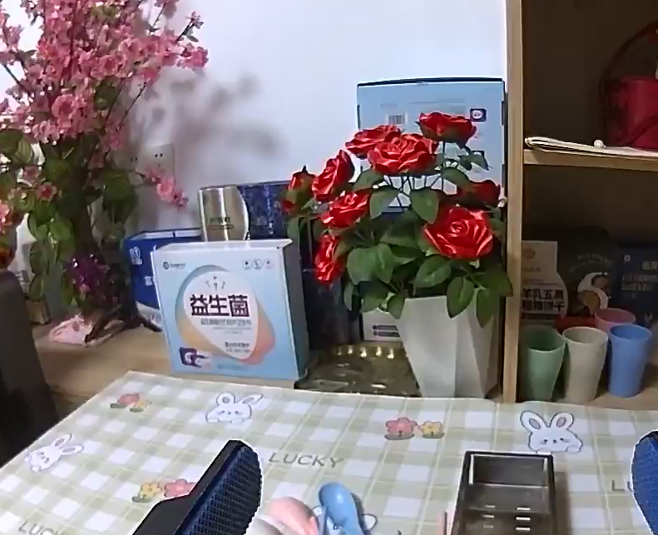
Can you tell how far pixel (495, 143) is from the camera, in inches? -> 33.9 inches
For this image, determine the depth of pixel (24, 505). I need it in inches. -> 20.7 inches
Can you tell how far pixel (589, 492) is from the camera, in inches? -> 18.4 inches
Estimate depth: pixel (243, 56). I need it in inches. -> 42.5 inches
Identify whichever of pixel (319, 101) and pixel (514, 399) lies farther from the camera. -> Pixel (319, 101)
please estimate depth for pixel (89, 46)
I need it in inches. -> 36.7 inches
